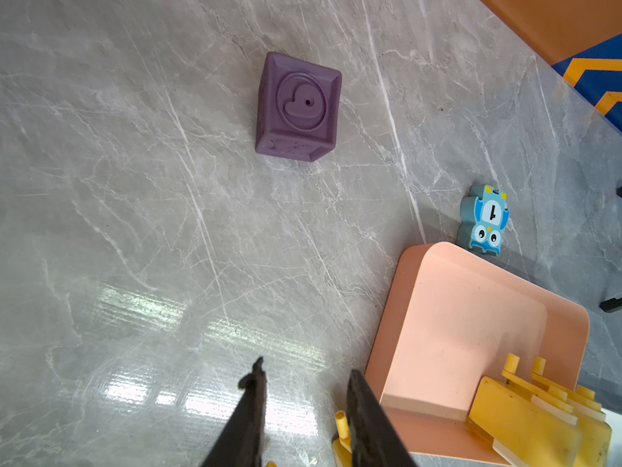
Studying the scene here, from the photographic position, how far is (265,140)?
204 mm

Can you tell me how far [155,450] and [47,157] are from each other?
228 mm

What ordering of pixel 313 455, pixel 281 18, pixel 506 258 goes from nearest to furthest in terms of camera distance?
pixel 281 18
pixel 313 455
pixel 506 258

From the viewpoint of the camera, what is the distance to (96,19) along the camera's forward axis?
19.8 centimetres

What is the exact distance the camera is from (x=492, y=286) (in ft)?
1.092

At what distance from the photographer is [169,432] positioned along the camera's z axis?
0.225m

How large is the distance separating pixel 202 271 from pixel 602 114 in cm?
57.1

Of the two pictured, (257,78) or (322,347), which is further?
(322,347)

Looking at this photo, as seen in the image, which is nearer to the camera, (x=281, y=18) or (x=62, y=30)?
(x=62, y=30)

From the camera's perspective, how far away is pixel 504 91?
0.329 m

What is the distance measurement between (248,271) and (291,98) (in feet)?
0.451

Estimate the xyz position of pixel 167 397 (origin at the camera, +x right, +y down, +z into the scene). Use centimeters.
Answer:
(-11.8, 12.6, 22.4)

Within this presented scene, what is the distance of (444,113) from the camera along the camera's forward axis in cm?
30.2

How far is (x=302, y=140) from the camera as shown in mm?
200

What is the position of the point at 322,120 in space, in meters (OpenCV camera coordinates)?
(0.008, -0.079, 0.201)

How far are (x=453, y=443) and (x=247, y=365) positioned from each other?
0.775 feet

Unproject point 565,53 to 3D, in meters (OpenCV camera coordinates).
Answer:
(0.339, -0.224, 0.361)

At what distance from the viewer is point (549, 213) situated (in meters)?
0.364

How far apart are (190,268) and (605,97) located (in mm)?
599

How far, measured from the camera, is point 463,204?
0.311m

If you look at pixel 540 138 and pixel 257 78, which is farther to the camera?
pixel 540 138

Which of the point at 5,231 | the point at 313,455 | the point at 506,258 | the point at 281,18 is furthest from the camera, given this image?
the point at 506,258

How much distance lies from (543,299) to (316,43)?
1.259ft
